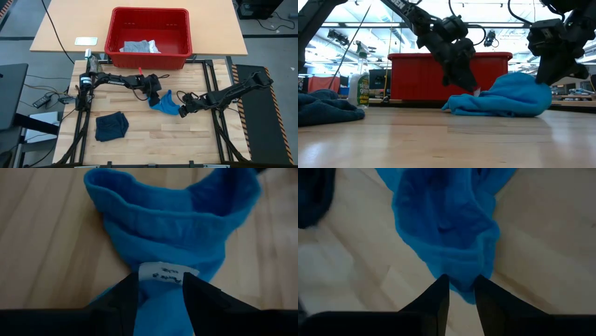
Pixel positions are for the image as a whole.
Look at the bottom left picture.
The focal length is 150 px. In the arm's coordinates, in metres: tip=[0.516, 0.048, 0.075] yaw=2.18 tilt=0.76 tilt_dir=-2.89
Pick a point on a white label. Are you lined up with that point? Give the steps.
White label: pixel (167, 273)
Spot straight below the gripper: (145, 287)
Offset right in the image ≈ 0.018 m
Offset up in the image ≈ 0.012 m
Image right, in the arm's axes = (cos(yaw), sin(yaw)) = (cos(2.18), sin(2.18)) = (-0.572, 0.820)
Image up, in the arm's axes = (-sin(yaw), cos(yaw)) = (-0.820, -0.572)
Move = offset right × image right + offset up × image up = 0.018 × (-0.572, 0.820) + 0.012 × (-0.820, -0.572) = (-0.020, 0.008) m
Target = tip + move = (0.516, 0.048) + (-0.020, 0.008) = (0.496, 0.056) m
Length of the move = √((-0.020)² + 0.008²) = 0.022 m
Lined up (within 0.02 m)? 0.022 ≥ 0.02, so no
